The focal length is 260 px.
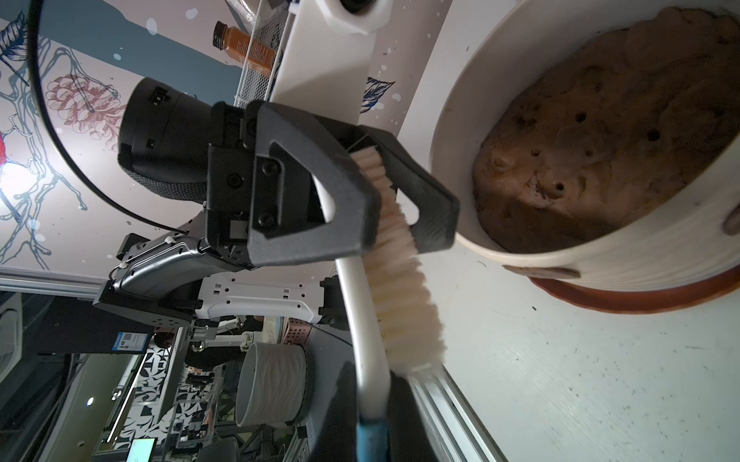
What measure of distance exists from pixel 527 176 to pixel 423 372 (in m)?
0.211

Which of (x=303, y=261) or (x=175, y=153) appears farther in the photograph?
(x=175, y=153)

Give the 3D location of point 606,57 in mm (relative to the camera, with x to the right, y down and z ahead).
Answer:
(185, -126, 204)

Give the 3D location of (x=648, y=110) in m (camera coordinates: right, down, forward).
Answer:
(0.188, -0.075, 0.175)

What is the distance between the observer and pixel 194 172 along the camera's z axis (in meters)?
0.175

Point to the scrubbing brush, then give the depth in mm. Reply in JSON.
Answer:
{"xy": [399, 303], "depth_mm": 88}

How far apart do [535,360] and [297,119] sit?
0.344 meters

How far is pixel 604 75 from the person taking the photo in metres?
0.203

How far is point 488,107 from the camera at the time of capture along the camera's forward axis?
0.275 m

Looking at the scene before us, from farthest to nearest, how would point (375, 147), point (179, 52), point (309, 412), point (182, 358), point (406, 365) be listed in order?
1. point (182, 358)
2. point (309, 412)
3. point (179, 52)
4. point (375, 147)
5. point (406, 365)

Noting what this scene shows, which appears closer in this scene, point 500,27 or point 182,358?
point 500,27

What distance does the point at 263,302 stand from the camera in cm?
43.8

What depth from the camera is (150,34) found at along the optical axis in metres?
0.501

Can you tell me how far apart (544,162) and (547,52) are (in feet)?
0.323

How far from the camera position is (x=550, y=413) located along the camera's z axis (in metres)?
0.275

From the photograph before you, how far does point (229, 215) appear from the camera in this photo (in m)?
0.137

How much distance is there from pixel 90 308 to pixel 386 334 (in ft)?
3.311

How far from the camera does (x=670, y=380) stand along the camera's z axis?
0.211 metres
